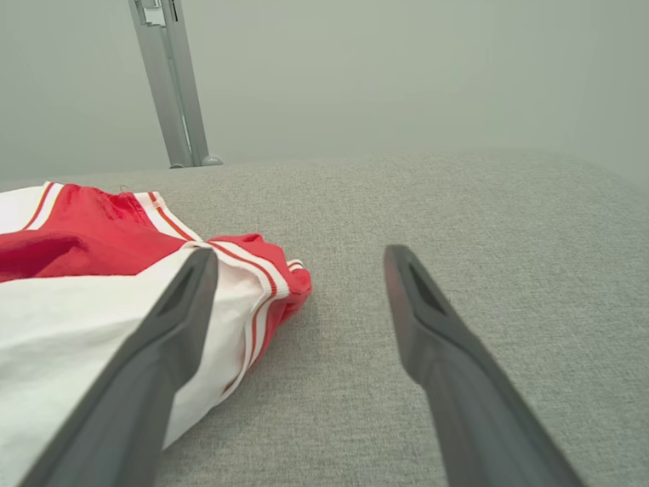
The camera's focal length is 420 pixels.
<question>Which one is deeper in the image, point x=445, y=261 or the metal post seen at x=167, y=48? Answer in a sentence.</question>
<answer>Of the metal post seen at x=167, y=48 and point x=445, y=261, the one farther from the camera is the metal post seen at x=167, y=48.</answer>
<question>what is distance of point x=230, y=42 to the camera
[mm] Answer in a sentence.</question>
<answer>The estimated depth of point x=230, y=42 from the camera is 638 mm.</answer>
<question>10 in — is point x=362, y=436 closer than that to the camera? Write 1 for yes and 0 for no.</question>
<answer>1</answer>
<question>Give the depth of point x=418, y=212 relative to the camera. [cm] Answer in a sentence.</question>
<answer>Point x=418, y=212 sits 33.8 cm from the camera.</answer>
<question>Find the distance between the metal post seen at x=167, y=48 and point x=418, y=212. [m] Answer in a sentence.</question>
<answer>The Euclidean distance from the metal post seen at x=167, y=48 to point x=418, y=212 measures 0.521 m.</answer>
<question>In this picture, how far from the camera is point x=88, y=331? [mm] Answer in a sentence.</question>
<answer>Point x=88, y=331 sits 156 mm from the camera.</answer>
